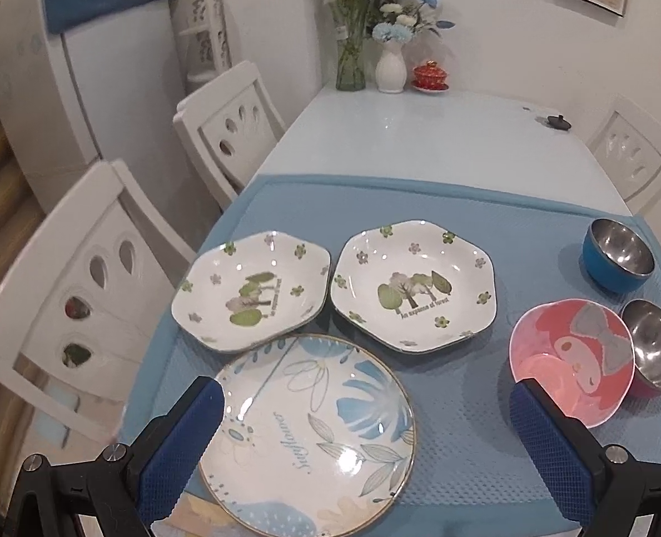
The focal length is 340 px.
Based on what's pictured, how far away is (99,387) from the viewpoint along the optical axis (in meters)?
0.352

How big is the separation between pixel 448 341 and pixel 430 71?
2.747ft

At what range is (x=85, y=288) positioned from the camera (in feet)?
1.190

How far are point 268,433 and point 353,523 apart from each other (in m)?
0.110

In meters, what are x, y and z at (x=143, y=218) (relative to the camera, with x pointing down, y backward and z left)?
(-0.080, -0.475, 0.298)

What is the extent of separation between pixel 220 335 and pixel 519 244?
1.300 ft

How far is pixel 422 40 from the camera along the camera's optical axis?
0.813 metres

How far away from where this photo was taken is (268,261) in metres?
0.422

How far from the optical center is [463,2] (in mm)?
684

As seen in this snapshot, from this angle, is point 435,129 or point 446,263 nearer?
point 446,263

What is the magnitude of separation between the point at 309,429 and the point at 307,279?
17.1cm

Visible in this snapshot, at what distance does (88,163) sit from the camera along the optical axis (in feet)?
2.493

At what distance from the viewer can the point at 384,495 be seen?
229mm

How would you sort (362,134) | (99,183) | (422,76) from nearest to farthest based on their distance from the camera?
1. (99,183)
2. (362,134)
3. (422,76)

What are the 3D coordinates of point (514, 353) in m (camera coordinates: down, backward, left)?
(0.080, -0.275, -0.170)

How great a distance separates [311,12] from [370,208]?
0.658 meters

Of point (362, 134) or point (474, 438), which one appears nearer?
point (474, 438)

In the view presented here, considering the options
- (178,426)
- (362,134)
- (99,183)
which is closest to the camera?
(178,426)

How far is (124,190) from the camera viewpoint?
437 mm

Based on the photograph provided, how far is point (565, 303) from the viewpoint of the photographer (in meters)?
0.275

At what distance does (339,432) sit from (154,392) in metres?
0.201

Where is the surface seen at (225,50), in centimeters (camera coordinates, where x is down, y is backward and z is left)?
(-62.5, -79.7, 31.7)

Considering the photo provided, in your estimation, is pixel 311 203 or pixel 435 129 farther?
pixel 435 129
